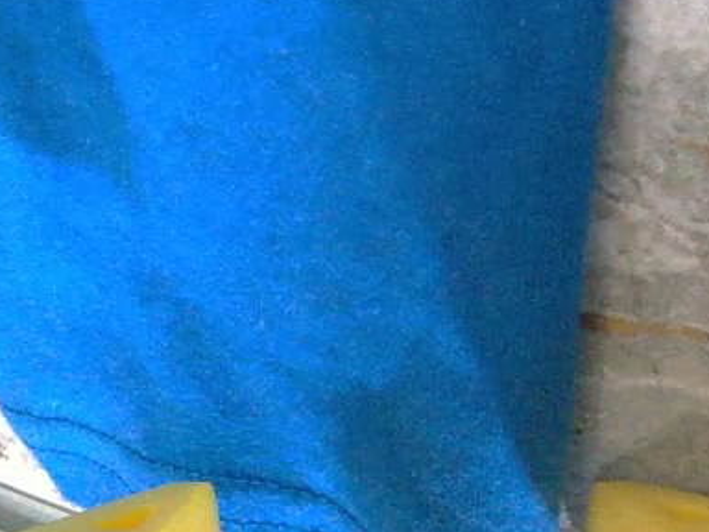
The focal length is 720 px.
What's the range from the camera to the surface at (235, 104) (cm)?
9.6 cm
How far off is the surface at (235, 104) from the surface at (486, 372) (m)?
0.048 m
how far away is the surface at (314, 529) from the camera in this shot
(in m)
0.125 m
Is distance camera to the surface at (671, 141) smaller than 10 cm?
yes
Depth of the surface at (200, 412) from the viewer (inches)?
5.0 in
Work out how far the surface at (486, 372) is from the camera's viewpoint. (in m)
0.089 m
